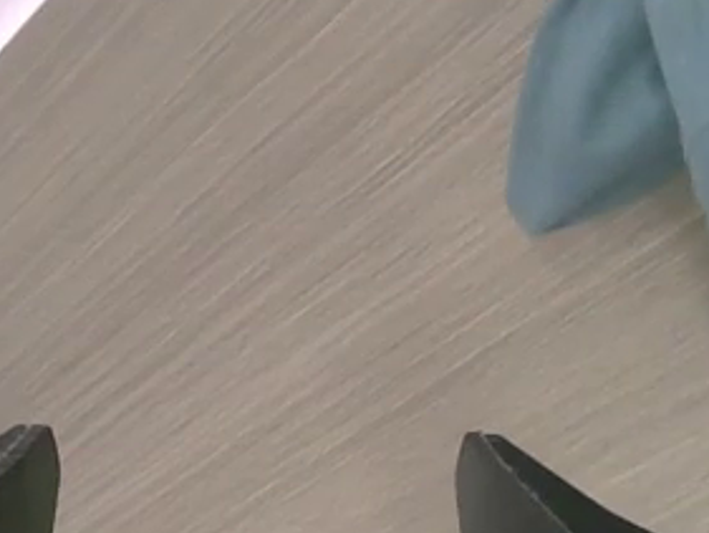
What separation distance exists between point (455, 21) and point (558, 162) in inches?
8.07

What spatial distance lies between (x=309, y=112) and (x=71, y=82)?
0.728ft

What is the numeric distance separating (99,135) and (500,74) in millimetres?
298

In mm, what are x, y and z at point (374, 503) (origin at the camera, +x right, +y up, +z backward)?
(10, -121, -502)

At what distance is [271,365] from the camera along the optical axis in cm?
55.5

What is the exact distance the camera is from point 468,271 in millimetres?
495

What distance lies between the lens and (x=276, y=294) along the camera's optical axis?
1.842ft

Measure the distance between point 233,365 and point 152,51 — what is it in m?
0.225

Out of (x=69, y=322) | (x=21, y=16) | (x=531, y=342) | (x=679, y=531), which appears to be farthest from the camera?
(x=21, y=16)

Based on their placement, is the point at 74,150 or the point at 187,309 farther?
the point at 74,150

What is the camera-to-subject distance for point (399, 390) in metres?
0.506

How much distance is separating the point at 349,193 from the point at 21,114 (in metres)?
0.315

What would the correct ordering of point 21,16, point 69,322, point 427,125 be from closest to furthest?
point 427,125 < point 69,322 < point 21,16

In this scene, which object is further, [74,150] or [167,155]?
[74,150]

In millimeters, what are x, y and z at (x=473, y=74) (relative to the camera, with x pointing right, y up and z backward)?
(59, 96, -514)

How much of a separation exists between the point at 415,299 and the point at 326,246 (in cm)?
6.5

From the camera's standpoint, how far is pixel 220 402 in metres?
0.571

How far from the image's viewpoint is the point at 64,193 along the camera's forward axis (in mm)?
683

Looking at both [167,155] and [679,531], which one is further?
[167,155]

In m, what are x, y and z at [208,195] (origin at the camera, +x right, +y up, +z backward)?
(-0.090, 0.043, -0.604)

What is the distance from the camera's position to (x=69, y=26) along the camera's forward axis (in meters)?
0.711

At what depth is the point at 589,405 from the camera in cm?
45.0

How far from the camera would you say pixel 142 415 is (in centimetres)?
60.6
